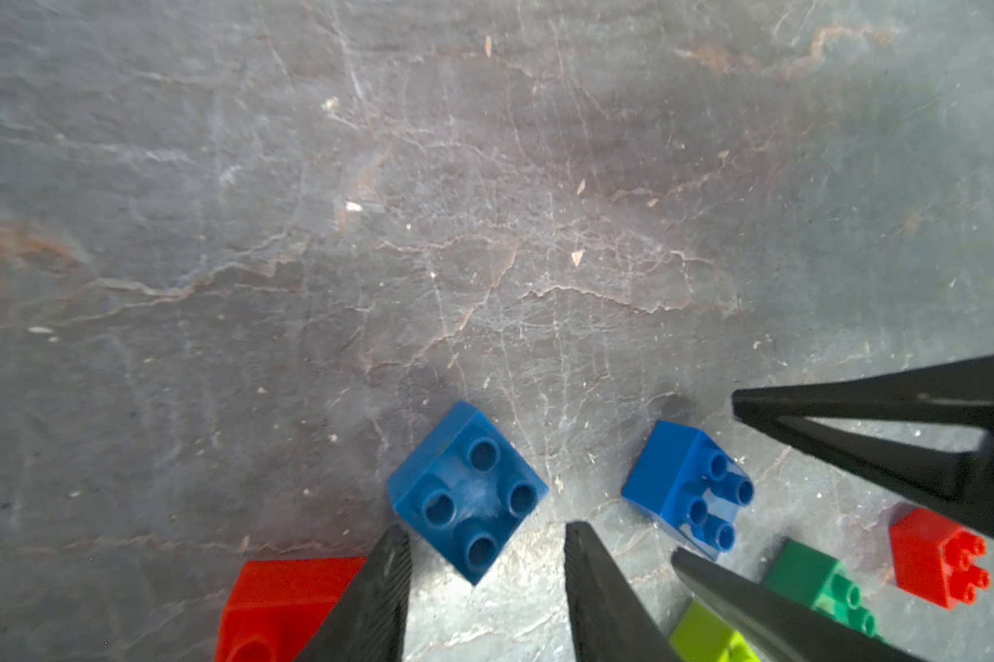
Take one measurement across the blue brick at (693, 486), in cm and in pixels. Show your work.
Real span ≈ 3.3 cm
Opposite edges: (668, 532), (716, 444)
Span in the image = √((716 − 668)² + (532 − 444)²) = 100 px
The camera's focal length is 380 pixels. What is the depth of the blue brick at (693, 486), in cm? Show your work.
Distance = focal length × real span / span in the image = 380 × 3.3 / 100 = 12.5 cm
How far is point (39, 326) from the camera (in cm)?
8.6
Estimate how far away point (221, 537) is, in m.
0.097
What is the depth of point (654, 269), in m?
0.151
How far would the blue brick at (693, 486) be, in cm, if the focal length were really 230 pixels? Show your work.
Distance = focal length × real span / span in the image = 230 × 3.3 / 100 = 7.6 cm
